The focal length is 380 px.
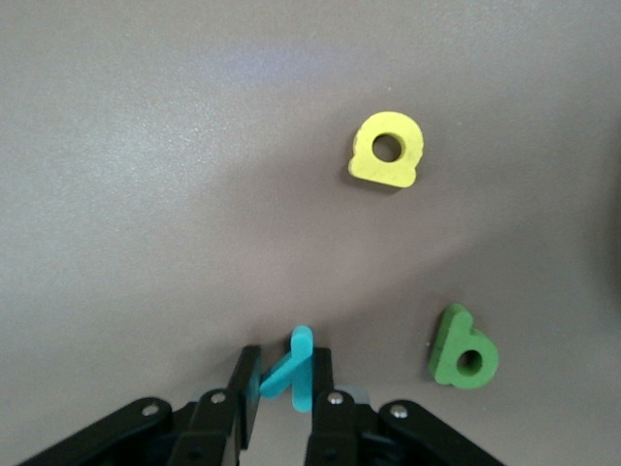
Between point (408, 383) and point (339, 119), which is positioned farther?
point (408, 383)

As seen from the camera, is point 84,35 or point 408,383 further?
point 408,383

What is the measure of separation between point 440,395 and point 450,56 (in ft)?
0.448

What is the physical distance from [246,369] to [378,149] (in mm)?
95

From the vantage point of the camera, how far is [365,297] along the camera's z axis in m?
0.152

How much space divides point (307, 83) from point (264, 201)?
46mm

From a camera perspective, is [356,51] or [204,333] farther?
[204,333]

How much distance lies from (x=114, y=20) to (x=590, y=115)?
0.581ft

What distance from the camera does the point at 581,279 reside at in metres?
0.151

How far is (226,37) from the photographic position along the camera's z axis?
13.3 cm

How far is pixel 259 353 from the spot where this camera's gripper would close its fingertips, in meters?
0.018

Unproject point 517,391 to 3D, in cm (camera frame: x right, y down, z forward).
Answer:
(8.9, 6.8, 16.1)

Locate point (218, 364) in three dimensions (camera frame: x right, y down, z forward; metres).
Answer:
(-0.040, 0.055, 0.158)

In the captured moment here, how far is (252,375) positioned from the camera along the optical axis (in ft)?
0.454

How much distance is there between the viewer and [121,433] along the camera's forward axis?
0.098 meters

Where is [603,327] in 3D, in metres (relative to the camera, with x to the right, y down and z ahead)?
(0.121, 0.039, 0.155)

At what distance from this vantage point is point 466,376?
5.95 inches

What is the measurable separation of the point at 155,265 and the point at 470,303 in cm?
12.8

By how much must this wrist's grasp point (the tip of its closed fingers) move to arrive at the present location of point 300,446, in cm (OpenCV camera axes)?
(0.5, 3.5, 0.2)

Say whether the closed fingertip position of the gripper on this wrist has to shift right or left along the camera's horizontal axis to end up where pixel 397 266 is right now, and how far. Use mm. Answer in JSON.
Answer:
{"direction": "right", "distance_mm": 44}

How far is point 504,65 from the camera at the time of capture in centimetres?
13.5

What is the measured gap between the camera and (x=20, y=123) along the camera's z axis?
0.456ft

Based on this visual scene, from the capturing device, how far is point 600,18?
0.434 feet

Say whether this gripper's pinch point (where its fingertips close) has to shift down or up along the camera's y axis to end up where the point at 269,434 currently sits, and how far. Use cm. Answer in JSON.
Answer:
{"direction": "down", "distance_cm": 2.9}

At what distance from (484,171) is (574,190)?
0.037 metres
